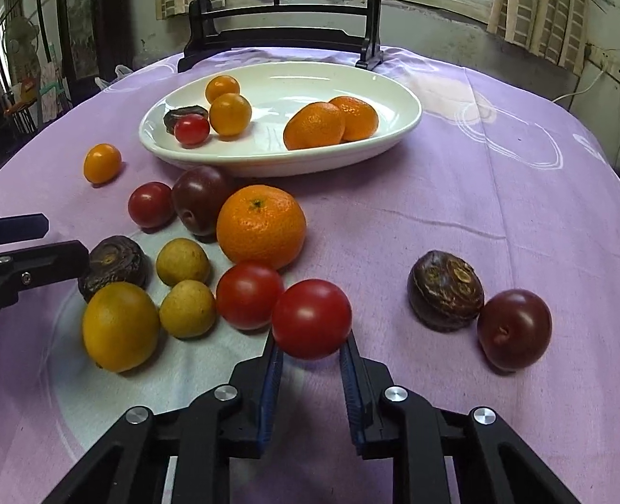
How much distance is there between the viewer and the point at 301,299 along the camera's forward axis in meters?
0.107

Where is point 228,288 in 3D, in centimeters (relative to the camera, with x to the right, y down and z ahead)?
(-3.4, 1.5, 12.0)

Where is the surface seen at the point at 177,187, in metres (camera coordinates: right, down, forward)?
(-0.076, -0.037, 0.155)

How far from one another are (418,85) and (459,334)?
0.356m

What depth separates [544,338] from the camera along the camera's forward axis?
3.75 inches

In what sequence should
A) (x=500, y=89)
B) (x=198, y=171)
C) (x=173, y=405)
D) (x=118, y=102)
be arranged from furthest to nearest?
(x=500, y=89) → (x=118, y=102) → (x=198, y=171) → (x=173, y=405)

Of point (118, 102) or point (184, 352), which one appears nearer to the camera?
point (184, 352)

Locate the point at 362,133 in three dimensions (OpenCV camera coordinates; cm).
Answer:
(3.9, -8.8, 20.6)

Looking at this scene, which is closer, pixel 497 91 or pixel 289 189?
pixel 289 189

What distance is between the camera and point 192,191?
0.151m

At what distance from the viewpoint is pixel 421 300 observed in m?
0.128

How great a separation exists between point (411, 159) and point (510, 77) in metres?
0.962

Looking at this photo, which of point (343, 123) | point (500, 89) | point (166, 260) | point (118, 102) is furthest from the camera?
point (500, 89)

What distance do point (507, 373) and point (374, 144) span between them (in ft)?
0.496

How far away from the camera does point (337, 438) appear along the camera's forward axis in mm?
101

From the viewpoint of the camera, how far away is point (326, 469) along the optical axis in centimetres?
9.2

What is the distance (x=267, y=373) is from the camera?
0.288ft

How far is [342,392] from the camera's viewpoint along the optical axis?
114mm

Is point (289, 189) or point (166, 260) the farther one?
point (289, 189)

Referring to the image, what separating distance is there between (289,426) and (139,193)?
0.520 feet

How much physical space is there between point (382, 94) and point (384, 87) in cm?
1.1

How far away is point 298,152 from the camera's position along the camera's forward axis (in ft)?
0.520

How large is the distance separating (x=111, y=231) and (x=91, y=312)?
0.319 ft
